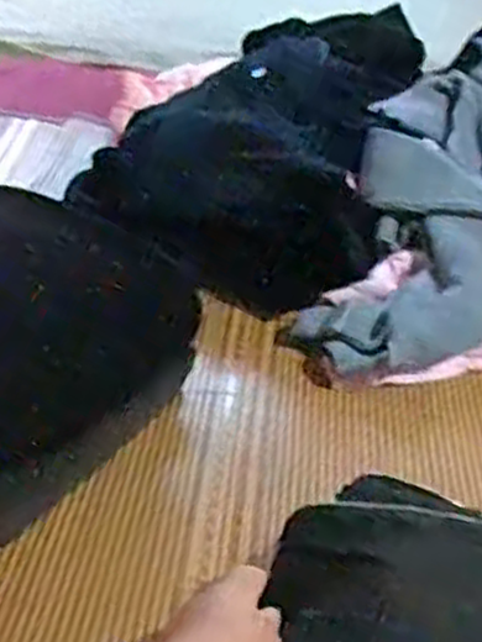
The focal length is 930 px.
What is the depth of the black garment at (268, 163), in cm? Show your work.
Opposite edges: (104, 218), (403, 10)
Actual size: about 38.6 cm
Size in pixels = sqrt((403 - 104)^2 + (218 - 10)^2) = 364 px
Depth = focal length * actual size / size in pixels = 930 * 38.6 / 364 = 98.6 cm
